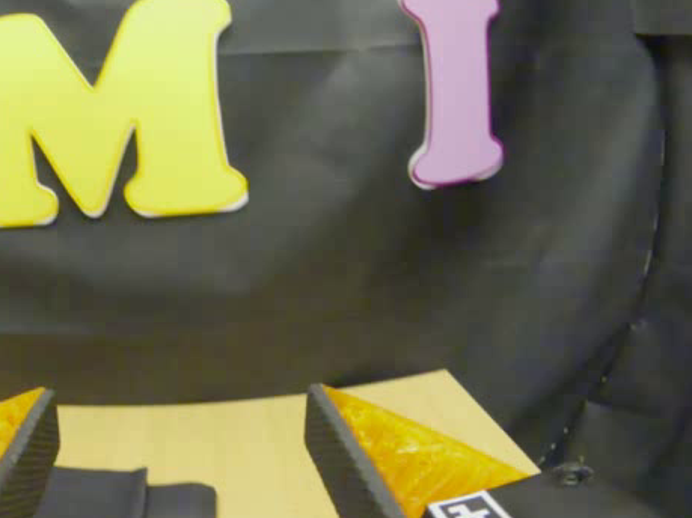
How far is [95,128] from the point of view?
0.53m

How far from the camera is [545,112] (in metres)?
0.73

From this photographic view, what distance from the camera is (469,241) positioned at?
75.7 cm

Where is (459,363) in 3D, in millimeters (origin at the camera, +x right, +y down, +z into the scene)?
(210, 209, 840)

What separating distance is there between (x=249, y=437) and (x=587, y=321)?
65.6 cm

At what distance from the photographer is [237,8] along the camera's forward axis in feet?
1.81

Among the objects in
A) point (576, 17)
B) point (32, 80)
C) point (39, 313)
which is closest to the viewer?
point (32, 80)

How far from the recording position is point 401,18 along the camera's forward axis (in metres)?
0.62

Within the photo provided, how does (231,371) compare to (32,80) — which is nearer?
(32,80)

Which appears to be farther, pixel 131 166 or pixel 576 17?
pixel 576 17

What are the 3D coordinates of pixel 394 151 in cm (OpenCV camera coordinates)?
(7.2, -16.3, 66.1)

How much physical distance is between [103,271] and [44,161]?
18.9cm

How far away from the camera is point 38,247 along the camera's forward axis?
0.56 meters

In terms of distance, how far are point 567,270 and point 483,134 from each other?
0.32 m

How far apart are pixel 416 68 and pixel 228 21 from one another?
0.889ft

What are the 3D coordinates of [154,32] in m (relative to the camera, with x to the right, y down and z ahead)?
(-0.225, -0.325, 0.518)

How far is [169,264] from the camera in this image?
0.61 metres

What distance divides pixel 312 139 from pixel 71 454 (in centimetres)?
60.1

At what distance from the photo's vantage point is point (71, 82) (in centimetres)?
50.7

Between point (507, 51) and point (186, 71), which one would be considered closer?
point (186, 71)

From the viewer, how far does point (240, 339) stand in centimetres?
69.7

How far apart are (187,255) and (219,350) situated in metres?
0.18

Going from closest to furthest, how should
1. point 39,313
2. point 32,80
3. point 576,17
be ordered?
point 32,80, point 39,313, point 576,17
